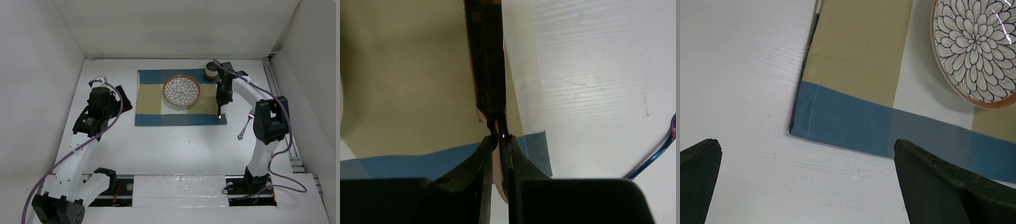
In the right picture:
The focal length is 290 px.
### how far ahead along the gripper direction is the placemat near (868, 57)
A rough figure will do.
0.21 m.

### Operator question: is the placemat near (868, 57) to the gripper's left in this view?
Nope.

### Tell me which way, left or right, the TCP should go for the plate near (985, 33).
Right.

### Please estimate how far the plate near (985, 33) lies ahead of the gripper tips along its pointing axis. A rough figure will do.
0.29 m.

